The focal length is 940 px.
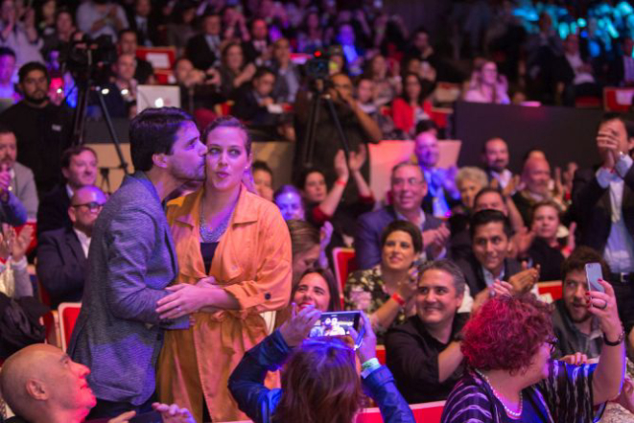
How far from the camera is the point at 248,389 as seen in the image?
8.13 feet

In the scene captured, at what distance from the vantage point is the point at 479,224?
4.71m

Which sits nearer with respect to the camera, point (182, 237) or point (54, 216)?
point (182, 237)

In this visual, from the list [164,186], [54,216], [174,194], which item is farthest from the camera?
[54,216]

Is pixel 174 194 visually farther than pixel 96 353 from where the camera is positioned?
Yes

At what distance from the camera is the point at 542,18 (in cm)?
1084

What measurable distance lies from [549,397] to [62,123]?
3.82m

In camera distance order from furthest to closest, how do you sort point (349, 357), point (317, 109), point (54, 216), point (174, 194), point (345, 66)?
point (345, 66)
point (317, 109)
point (54, 216)
point (174, 194)
point (349, 357)

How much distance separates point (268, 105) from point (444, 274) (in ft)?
12.5

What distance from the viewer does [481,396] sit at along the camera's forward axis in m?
2.59

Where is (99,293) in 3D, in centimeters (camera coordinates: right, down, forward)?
(-60, 23, 259)

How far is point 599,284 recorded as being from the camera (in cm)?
271

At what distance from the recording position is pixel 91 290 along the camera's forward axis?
8.59 feet

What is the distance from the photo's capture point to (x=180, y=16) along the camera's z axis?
367 inches

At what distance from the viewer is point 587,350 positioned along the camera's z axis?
3.84 metres

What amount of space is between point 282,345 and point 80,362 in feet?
1.91

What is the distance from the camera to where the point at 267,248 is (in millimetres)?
2873

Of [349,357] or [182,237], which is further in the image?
[182,237]

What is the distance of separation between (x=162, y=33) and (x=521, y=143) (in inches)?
146

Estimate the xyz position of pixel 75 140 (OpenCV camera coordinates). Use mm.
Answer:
(-1400, -411, 5418)

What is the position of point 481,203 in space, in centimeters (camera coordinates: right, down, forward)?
(95, -4, 541)

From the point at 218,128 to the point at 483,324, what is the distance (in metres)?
1.01

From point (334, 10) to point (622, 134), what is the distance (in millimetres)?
6874
